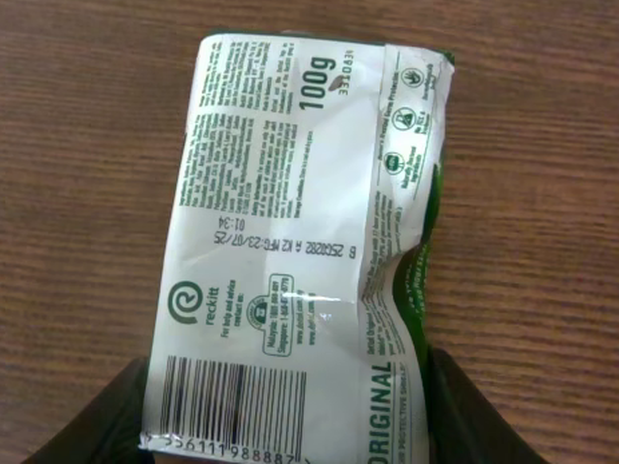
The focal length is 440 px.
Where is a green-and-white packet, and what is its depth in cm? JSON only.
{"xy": [284, 385], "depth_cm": 7.1}
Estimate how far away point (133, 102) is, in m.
0.127
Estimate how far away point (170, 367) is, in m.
0.074
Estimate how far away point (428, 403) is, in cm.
7.1
